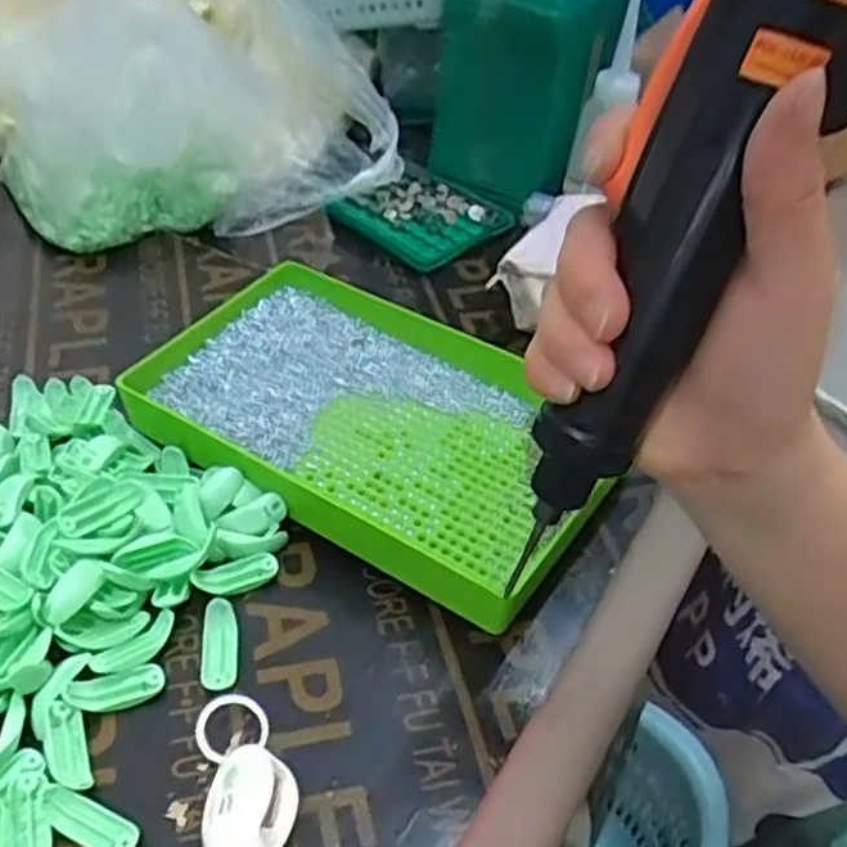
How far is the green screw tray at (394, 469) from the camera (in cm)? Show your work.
Endpoints: (200, 318), (579, 534)
Real span ≈ 23.6 cm
Apparent span = √((579 − 200)² + (534 − 318)²) = 436 px
Focal length ≈ 830 px
Depth = focal length × real span ÷ apparent span = 830 × 23.6 ÷ 436 = 44.9 cm
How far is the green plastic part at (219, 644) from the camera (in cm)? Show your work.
Endpoints: (222, 597), (218, 692)
Real span ≈ 4.3 cm
Apparent span = √((222 − 218)² + (692 − 597)²) = 95 px
Depth = focal length × real span ÷ apparent span = 830 × 4.3 ÷ 95 = 37.6 cm
